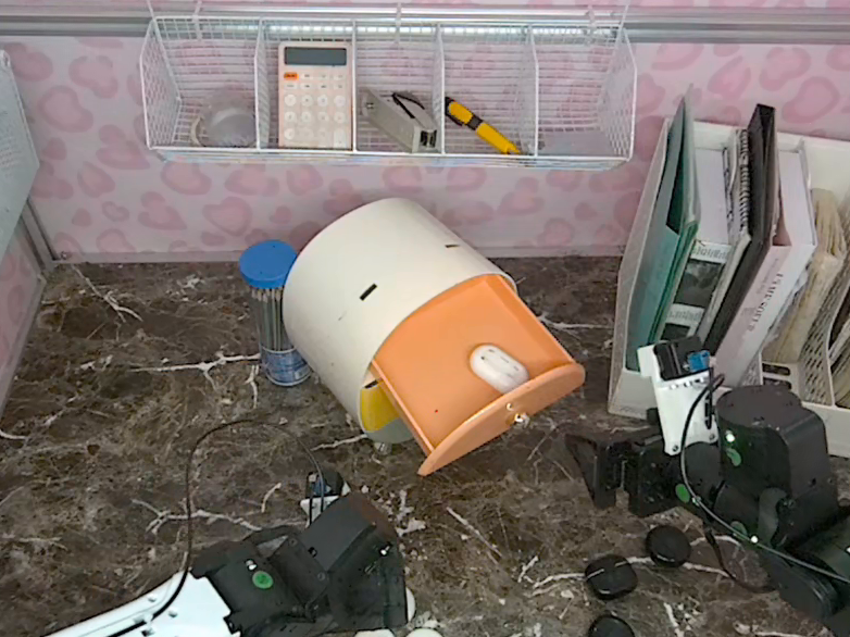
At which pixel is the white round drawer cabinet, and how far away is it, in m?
(357, 271), 0.931 m
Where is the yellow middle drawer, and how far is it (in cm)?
(376, 408), 87.4 cm
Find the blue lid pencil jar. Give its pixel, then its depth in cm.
(265, 264), 94.2 cm
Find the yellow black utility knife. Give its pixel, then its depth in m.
(462, 115), 1.003 m
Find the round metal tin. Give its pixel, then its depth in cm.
(232, 125), 97.1 cm
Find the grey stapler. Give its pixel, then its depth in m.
(411, 134), 0.912 m
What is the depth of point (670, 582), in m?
0.909
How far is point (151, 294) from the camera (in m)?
1.197
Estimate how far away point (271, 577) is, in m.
0.598
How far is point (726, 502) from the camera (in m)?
0.615
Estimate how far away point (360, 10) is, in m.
0.974
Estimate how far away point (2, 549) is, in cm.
94.3
